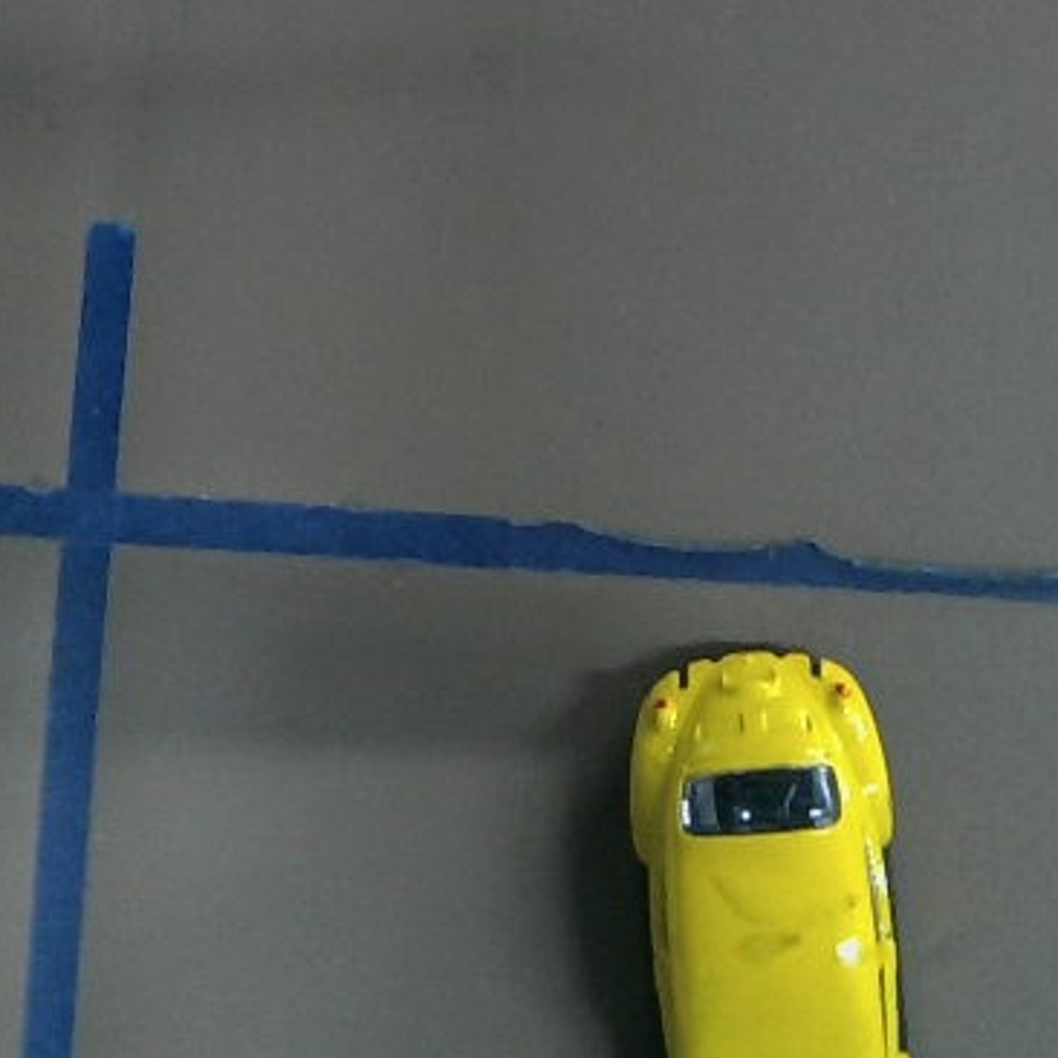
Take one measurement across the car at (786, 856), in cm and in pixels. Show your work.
True span ≈ 4.1 cm
Edges: (644, 865), (887, 851)
Span in pixels = √((887 - 644)² + (865 - 851)²) = 243 px
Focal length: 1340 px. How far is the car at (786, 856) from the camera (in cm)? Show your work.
Distance from the camera = focal length · true span / span in pixels = 1340 · 4.1 / 243 = 22.6 cm
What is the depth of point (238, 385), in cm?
26.1
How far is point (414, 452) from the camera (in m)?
0.260
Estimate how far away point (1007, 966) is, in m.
0.253
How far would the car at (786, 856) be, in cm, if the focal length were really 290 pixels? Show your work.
Distance from the camera = focal length · true span / span in pixels = 290 · 4.1 / 243 = 4.9 cm
